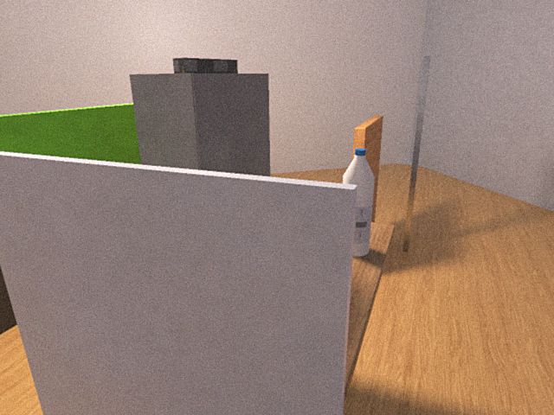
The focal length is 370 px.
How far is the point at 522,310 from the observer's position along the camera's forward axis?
1.964m

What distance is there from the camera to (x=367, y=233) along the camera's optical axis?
3.588 ft

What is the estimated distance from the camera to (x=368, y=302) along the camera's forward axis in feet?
2.895

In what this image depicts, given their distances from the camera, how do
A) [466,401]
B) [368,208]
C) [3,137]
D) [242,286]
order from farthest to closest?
[466,401], [368,208], [3,137], [242,286]

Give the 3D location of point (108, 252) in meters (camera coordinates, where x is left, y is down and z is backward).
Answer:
(0.280, 0.076, -0.621)

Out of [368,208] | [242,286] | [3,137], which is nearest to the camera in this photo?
[242,286]

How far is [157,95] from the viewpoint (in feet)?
2.927

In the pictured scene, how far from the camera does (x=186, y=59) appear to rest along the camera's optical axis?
906 millimetres

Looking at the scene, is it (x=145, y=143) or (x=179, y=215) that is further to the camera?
(x=145, y=143)

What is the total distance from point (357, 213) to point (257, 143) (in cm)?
35.1

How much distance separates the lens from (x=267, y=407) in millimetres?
592

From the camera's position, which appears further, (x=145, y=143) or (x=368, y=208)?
(x=368, y=208)

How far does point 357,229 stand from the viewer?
107.9 cm

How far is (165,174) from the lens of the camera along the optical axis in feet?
1.719

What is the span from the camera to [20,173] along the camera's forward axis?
645 millimetres

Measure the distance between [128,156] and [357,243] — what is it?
75.9 cm

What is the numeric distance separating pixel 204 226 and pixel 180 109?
17.44 inches

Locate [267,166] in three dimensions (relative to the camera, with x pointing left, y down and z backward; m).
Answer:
(0.028, -0.127, -1.157)

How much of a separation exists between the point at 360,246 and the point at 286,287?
0.637 meters

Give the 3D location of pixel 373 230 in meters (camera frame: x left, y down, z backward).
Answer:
(-0.334, 0.079, -1.292)

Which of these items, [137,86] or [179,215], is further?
[137,86]

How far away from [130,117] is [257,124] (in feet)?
1.362

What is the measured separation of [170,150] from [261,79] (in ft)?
1.110
